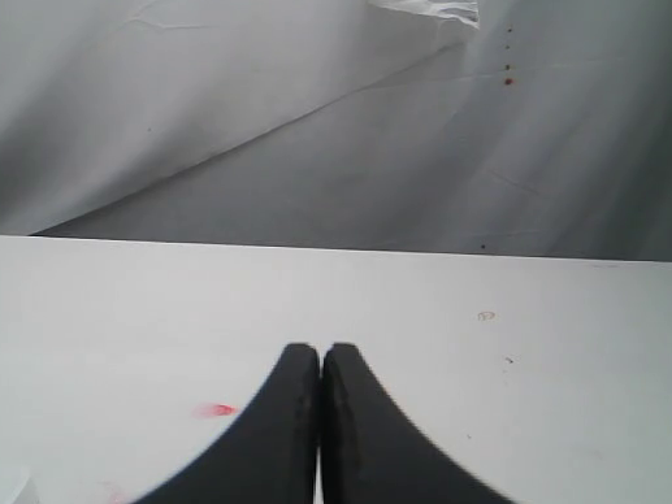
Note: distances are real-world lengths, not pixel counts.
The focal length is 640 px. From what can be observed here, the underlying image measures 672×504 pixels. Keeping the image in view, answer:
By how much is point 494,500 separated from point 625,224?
1.031 meters

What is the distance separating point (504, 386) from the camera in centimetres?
49.8

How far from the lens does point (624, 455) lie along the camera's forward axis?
0.431 metres

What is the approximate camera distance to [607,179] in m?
0.976

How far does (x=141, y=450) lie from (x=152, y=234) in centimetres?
68.3

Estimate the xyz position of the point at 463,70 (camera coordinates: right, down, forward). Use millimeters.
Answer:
(181, -259, 922)

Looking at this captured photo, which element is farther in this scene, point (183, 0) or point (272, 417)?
point (183, 0)

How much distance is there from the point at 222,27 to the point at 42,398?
1.999 ft

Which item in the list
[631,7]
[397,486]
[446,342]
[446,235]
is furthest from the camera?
[446,235]

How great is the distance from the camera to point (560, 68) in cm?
90.9

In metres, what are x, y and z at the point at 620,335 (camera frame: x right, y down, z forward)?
(0.244, 0.072, 0.566)

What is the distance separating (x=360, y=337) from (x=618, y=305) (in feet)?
0.813

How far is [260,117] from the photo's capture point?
0.969 metres

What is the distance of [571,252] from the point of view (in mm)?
1033

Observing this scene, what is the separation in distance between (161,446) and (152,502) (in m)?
0.398

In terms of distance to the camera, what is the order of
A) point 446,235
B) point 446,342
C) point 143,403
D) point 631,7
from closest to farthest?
point 143,403 → point 446,342 → point 631,7 → point 446,235

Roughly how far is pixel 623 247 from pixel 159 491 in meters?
1.061

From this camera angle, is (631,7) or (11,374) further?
(631,7)

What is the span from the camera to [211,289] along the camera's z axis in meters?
0.646

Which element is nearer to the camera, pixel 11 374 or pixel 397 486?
pixel 397 486

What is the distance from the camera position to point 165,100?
0.960 m

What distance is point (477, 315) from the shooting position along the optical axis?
59.6cm

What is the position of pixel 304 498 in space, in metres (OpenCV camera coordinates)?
(-0.003, 0.027, 0.071)
